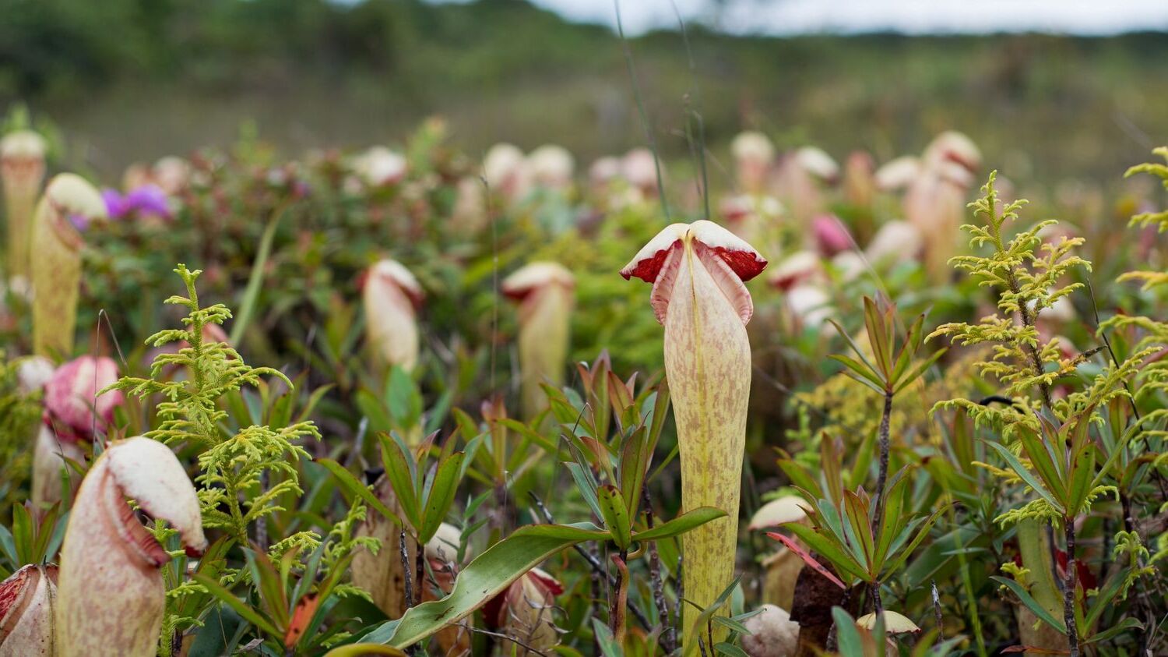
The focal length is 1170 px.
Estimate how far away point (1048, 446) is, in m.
0.417
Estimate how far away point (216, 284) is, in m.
0.898
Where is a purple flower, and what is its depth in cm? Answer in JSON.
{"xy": [137, 203], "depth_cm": 97.7}
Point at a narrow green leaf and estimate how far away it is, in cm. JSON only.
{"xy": [490, 577], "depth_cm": 42.6}
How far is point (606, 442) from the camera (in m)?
0.471
